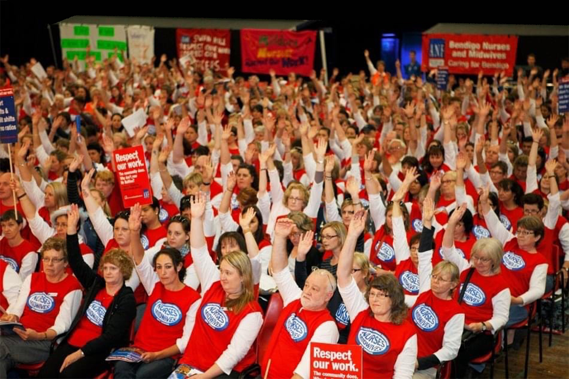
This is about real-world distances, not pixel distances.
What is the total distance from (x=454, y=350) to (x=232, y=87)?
9.05 meters

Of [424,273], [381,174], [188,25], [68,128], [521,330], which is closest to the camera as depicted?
[424,273]

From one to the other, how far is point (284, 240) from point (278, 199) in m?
2.28

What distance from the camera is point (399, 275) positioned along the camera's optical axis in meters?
5.56

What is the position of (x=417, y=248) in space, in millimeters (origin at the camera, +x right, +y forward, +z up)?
(941, 5445, -419)

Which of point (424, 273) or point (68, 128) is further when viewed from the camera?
point (68, 128)

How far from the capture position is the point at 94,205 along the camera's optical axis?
600cm

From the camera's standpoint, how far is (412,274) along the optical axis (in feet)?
18.1

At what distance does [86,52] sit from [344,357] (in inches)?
662

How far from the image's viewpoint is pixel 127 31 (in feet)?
62.0

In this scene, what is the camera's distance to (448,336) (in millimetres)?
4820

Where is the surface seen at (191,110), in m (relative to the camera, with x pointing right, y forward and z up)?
(-1.48, 12.21, 1.27)

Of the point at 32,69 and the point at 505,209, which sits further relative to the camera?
the point at 32,69

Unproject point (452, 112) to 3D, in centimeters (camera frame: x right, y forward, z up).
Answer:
(188, 859, 86)

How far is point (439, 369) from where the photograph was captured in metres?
4.74

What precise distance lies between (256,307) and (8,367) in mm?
1859

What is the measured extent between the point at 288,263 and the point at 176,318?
0.83 meters

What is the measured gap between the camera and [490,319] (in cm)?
526

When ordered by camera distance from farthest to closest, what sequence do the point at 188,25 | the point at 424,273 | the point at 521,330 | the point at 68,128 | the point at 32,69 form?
the point at 188,25
the point at 32,69
the point at 68,128
the point at 521,330
the point at 424,273

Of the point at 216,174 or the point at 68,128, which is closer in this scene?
the point at 216,174

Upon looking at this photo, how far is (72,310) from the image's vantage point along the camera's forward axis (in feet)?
17.7

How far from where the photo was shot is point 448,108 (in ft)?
28.3

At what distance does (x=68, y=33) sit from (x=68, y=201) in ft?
44.5
